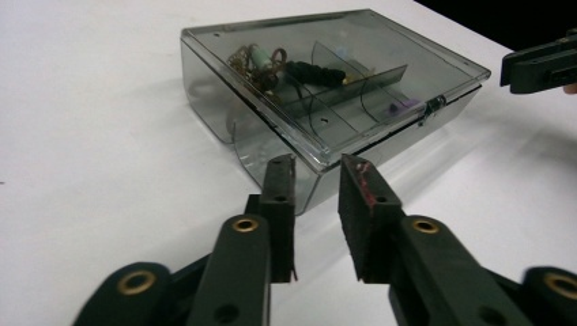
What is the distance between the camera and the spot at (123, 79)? 0.205 meters
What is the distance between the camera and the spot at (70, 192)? 0.142 meters
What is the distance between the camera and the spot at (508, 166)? 0.240 meters
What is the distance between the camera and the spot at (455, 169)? 0.222 meters
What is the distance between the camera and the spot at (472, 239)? 0.179 meters
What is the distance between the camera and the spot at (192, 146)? 0.179 meters
